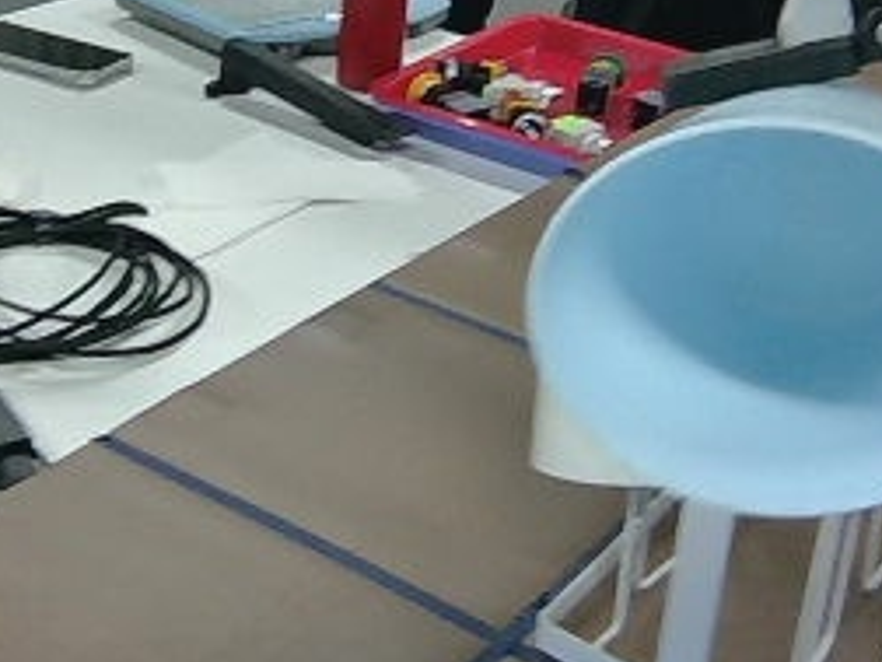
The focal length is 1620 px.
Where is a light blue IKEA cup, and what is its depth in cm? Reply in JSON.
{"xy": [775, 306], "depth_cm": 32.1}
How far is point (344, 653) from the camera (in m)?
0.684
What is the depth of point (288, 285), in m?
1.144
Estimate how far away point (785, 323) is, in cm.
32.1
